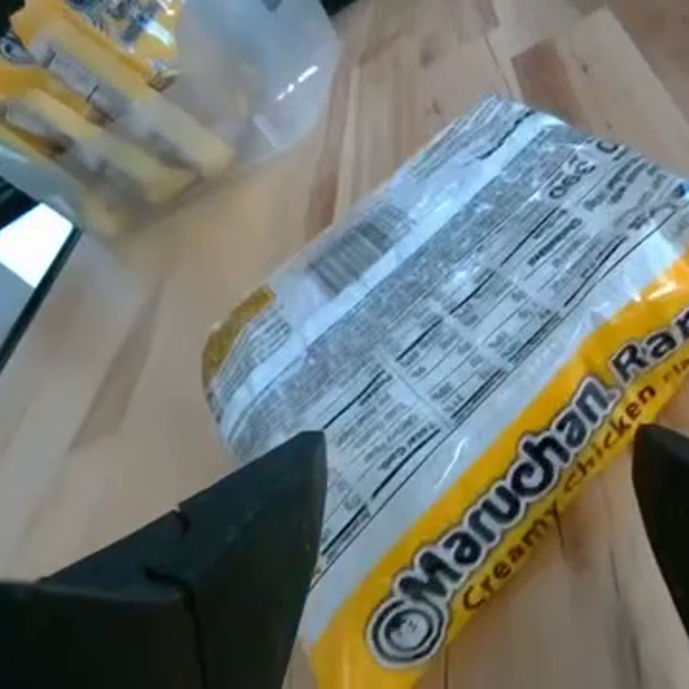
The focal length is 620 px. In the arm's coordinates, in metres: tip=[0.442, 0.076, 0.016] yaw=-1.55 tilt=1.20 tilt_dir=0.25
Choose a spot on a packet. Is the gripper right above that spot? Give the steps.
Packet: pixel (471, 364)
Going straight down, the gripper lands at: (502, 474)
Gap right in the image ≈ -0.003 m
Gap up in the image ≈ 0.023 m
Image right, in the arm's axes = (cos(yaw), sin(yaw)) = (cos(-1.55), sin(-1.55)) = (0.021, -1.000)
Image up, in the arm's axes = (-sin(yaw), cos(yaw)) = (1.000, 0.021)
Move = gap right × image right + gap up × image up = -0.003 × (0.021, -1.000) + 0.023 × (1.000, 0.021) = (0.023, 0.003) m
New position = tip + move = (0.442, 0.076) + (0.023, 0.003) = (0.465, 0.079) m
Length of the move = √(0.023² + 0.003²) = 0.023 m
Lined up (within 0.02 m)? 0.023 ≥ 0.02, so no
